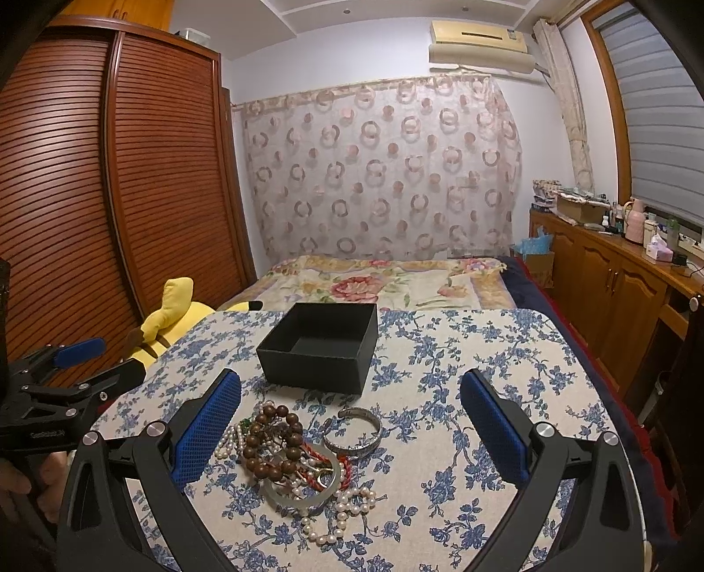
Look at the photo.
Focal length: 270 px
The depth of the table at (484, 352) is 33.9 centimetres.
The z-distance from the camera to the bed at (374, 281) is 135.2 centimetres.
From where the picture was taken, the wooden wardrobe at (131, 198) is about 69.3 centimetres away.
